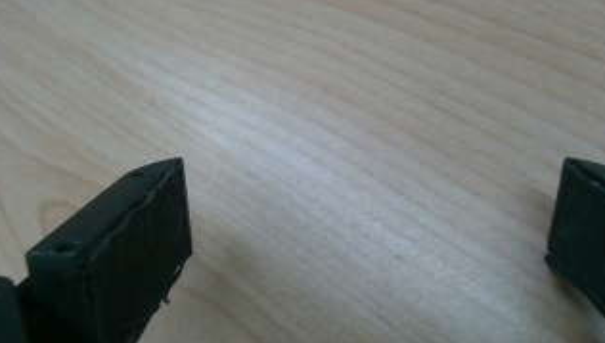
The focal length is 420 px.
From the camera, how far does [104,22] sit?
0.15 meters

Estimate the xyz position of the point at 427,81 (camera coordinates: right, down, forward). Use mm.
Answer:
(37, -26, 118)

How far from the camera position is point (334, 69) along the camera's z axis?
0.12m

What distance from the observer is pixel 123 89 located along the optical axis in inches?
5.44

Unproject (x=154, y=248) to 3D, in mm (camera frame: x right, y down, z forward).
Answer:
(-26, 14, 77)

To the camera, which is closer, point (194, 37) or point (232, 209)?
point (232, 209)

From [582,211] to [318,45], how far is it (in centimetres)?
8.8

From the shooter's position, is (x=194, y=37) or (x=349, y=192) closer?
(x=349, y=192)

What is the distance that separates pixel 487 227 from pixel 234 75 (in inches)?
3.38

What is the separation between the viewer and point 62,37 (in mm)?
153

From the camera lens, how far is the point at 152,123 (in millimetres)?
130

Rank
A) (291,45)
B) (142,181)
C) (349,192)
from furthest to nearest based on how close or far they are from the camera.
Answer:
1. (291,45)
2. (349,192)
3. (142,181)

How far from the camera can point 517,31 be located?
11.9cm

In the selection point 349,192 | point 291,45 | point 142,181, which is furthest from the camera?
point 291,45

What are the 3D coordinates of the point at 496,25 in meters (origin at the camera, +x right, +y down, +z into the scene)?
(0.059, -0.044, 0.121)

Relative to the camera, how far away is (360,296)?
9.8 centimetres

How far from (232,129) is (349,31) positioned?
1.90 inches

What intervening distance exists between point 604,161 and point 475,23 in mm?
54

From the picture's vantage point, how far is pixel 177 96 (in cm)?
13.3

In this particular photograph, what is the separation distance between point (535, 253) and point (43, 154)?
0.466 ft

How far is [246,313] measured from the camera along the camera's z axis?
0.333 feet

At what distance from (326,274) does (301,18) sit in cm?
8.3

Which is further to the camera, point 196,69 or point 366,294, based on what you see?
point 196,69
